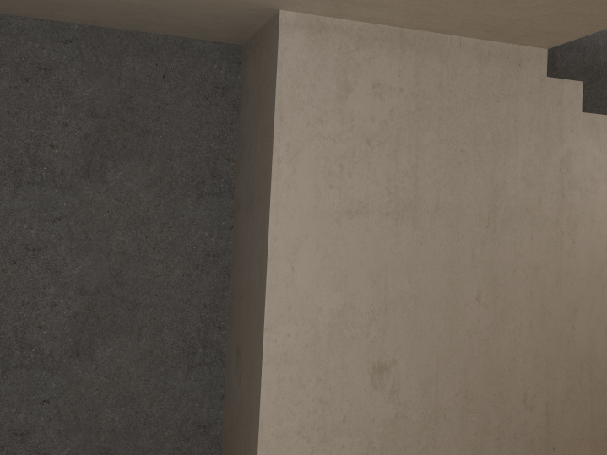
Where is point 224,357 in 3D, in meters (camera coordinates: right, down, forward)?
(-0.47, 0.77, 4.48)

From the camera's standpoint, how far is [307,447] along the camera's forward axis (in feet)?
12.5

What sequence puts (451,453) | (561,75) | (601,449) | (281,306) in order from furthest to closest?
1. (561,75)
2. (601,449)
3. (451,453)
4. (281,306)

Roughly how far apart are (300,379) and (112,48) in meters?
2.13

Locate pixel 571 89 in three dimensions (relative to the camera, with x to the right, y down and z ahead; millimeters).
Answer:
(1555, -796, 4282)

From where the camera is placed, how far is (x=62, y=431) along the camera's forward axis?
4.20m

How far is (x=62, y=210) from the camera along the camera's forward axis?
13.7 ft

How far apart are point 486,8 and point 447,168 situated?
2.92ft

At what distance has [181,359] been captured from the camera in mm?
4401

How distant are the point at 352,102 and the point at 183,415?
81.1 inches

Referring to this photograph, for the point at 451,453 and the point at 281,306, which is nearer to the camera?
the point at 281,306

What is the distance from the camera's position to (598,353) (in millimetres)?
4356

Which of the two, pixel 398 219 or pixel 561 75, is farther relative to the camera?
pixel 561 75

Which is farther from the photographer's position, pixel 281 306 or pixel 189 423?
pixel 189 423

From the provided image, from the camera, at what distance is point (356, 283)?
388cm

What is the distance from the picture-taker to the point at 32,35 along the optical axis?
4117 mm

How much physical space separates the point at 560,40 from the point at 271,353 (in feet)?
7.50

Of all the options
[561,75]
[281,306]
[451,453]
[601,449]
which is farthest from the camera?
[561,75]

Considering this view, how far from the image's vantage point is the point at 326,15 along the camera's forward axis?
149 inches

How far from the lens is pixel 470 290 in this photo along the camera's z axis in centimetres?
409

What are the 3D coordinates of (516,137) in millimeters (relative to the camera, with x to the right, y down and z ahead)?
(1195, -507, 4170)

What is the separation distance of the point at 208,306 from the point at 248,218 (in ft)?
2.16

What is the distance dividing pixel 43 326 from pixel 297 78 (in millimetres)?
1946
